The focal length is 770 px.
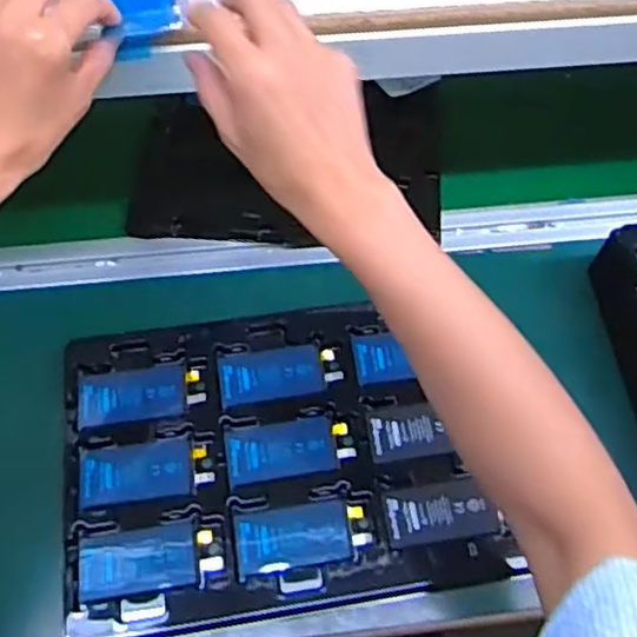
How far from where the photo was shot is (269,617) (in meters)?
0.526

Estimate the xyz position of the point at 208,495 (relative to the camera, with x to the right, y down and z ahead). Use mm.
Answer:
(-79, 127, 566)

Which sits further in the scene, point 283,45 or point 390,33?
point 390,33

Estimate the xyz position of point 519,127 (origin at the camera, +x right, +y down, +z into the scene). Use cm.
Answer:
(20.1, -19.1, 75.4)

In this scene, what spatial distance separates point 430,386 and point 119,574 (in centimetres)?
26.7

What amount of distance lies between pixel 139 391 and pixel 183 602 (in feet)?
0.520

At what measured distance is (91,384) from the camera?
599mm

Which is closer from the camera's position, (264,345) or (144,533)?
(144,533)

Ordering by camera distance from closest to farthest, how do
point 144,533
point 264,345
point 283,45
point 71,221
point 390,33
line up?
point 283,45
point 390,33
point 144,533
point 264,345
point 71,221

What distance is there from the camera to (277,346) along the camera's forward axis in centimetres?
62.1

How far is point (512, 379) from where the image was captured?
1.314 feet

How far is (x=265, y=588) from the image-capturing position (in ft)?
1.747

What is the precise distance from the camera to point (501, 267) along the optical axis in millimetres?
671

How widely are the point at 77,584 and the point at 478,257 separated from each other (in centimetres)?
40.6

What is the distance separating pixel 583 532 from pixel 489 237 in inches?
13.67

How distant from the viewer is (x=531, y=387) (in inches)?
15.71

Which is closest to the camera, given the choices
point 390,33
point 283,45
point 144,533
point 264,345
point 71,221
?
point 283,45

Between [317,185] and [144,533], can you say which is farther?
[144,533]

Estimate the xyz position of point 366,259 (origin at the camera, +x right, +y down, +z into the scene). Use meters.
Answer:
(0.026, -0.032, 0.411)

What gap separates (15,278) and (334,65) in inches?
14.73

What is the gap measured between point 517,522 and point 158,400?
0.984ft

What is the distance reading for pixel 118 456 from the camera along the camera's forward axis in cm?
57.8

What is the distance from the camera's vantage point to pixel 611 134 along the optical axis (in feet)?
2.447
